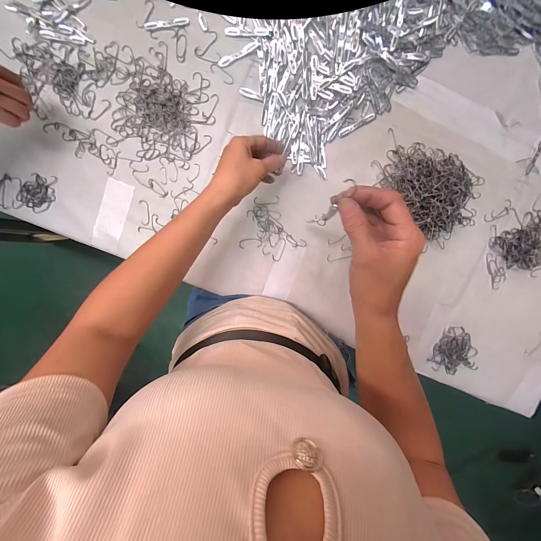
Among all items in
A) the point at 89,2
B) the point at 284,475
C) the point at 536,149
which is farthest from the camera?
the point at 536,149

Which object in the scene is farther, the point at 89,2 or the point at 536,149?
the point at 536,149

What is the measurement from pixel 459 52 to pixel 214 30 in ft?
1.308

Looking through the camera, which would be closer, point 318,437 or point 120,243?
point 318,437

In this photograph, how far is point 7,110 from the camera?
13.25 inches

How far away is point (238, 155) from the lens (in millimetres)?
308

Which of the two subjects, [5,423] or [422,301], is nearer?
[5,423]

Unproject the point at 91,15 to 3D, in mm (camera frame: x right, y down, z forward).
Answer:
(-277, -396, 397)

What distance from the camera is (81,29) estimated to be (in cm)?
39.9

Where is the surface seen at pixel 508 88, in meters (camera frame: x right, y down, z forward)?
(0.403, -0.307, 0.433)

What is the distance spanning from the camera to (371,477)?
16.3 cm

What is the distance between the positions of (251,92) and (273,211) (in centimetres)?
19.1

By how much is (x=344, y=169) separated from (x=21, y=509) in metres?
0.489

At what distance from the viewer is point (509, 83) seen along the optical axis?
432mm

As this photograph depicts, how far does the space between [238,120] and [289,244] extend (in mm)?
221

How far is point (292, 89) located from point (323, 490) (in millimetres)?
492

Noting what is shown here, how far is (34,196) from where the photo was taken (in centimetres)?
42.8

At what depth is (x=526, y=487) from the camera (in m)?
1.414

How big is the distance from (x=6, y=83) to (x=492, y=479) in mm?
2342

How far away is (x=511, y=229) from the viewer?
1.506ft

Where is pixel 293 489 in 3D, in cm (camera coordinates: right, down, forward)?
(1.3, 12.6, 14.7)

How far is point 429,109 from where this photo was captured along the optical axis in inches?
16.93

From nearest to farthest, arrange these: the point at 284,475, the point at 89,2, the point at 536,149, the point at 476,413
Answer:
the point at 284,475 → the point at 89,2 → the point at 536,149 → the point at 476,413
